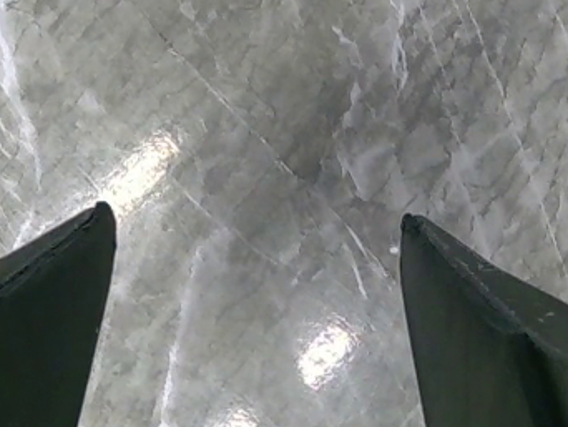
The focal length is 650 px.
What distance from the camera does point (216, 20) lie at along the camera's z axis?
0.837 feet

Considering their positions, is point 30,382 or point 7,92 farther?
point 7,92

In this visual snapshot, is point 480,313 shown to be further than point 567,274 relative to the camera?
No

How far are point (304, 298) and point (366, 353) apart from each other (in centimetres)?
3.4

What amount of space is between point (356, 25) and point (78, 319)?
0.578 ft

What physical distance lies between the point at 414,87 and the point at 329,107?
0.117 ft

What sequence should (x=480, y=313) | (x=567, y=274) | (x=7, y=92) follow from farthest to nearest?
(x=567, y=274)
(x=7, y=92)
(x=480, y=313)

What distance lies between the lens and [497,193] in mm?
269

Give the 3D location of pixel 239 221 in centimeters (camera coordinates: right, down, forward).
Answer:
(-1.8, 0.3, 26.5)

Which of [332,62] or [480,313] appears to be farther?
[332,62]

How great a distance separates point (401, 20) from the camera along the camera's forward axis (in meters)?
0.259

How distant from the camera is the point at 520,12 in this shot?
0.261 meters

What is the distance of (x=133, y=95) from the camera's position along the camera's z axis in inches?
10.10

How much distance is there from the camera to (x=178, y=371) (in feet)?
0.886

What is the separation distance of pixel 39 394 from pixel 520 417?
0.075 metres

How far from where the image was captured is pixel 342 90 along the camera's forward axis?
0.261m

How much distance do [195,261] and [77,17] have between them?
108 millimetres

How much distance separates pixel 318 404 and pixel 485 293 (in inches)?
7.47

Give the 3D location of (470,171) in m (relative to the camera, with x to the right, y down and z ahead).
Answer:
(0.077, -0.017, 0.268)

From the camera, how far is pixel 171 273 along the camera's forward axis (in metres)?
0.266

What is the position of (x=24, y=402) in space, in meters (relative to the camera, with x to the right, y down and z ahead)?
(-0.040, 0.029, 0.103)

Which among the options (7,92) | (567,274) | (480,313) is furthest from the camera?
(567,274)

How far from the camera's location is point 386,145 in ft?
0.867
